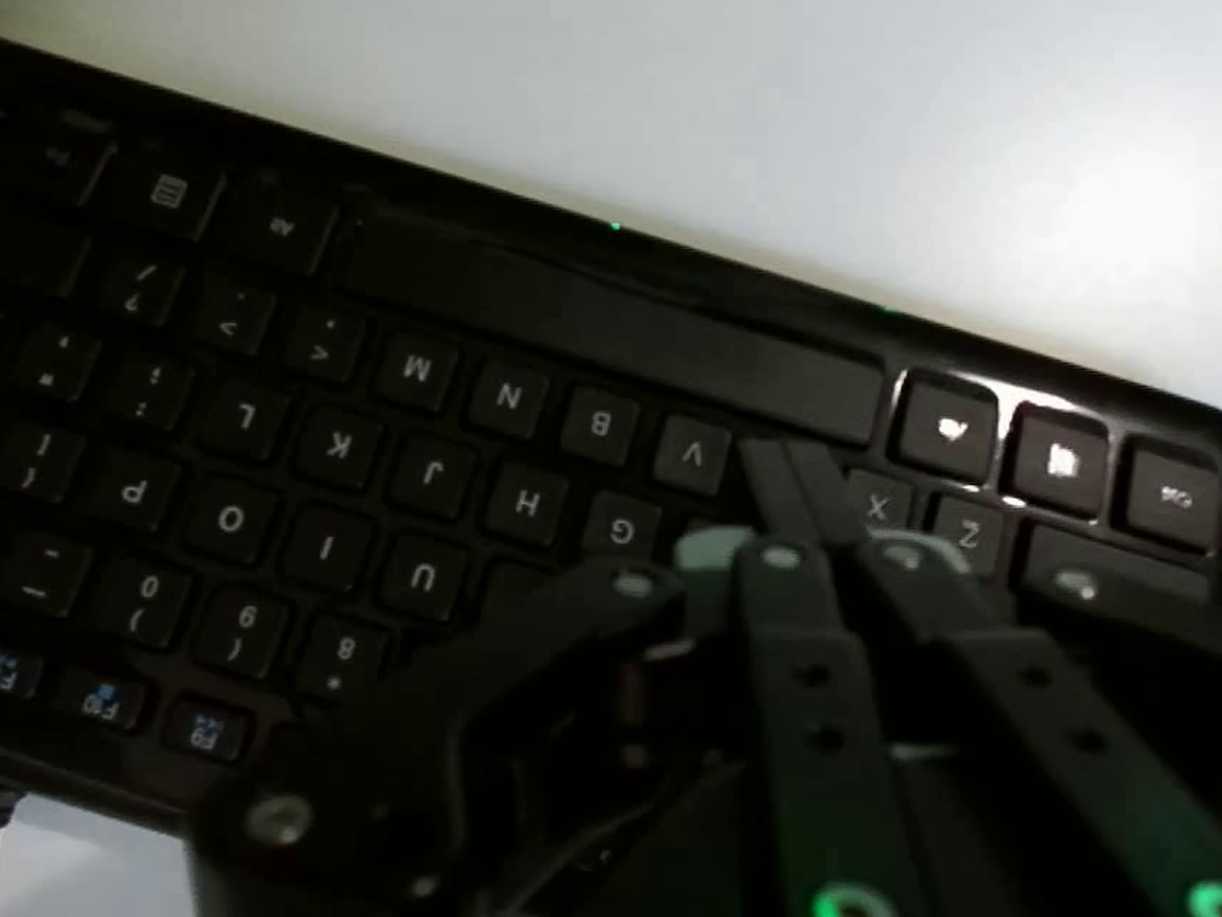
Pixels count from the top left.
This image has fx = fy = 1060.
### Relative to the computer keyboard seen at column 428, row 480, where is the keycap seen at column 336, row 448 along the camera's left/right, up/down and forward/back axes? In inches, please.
Left: 0.7 inches; up: 0.2 inches; forward: 0.0 inches.

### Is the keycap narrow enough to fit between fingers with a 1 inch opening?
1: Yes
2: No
1

